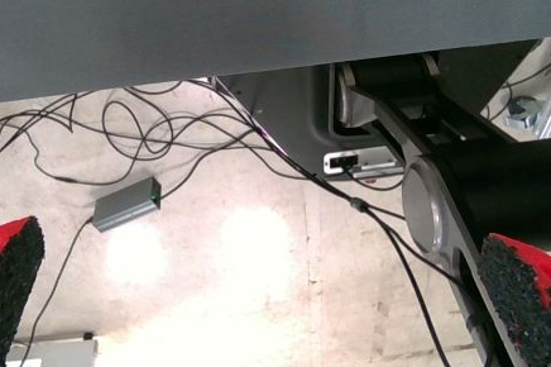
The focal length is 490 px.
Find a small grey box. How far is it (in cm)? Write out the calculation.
Location: (137, 200)
Edge pixels: (94, 217), (160, 190)
Span in pixels = √((160 − 94)² + (217 − 190)²) = 71 px
Actual span ≈ 21.3 cm
Depth = focal length × actual span / span in pixels = 490 × 21.3 / 71 = 147.0 cm
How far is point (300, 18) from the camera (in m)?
0.217
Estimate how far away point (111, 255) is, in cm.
164.8
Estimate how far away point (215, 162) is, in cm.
142.1
